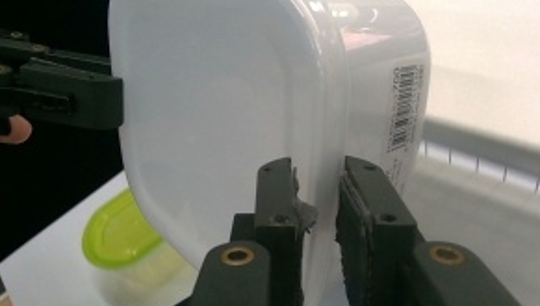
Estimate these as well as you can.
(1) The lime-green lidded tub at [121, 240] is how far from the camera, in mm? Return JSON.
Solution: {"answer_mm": 389}
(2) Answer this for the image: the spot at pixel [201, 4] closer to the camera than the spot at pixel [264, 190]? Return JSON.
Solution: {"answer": false}
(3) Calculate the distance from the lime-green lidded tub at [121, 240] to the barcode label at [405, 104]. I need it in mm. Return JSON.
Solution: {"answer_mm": 326}
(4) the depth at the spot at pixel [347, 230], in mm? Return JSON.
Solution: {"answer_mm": 89}
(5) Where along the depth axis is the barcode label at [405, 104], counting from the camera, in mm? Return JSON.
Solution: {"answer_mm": 145}
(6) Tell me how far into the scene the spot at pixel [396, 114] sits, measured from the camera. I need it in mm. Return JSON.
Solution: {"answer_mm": 142}
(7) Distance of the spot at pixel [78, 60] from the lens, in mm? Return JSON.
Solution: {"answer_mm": 223}
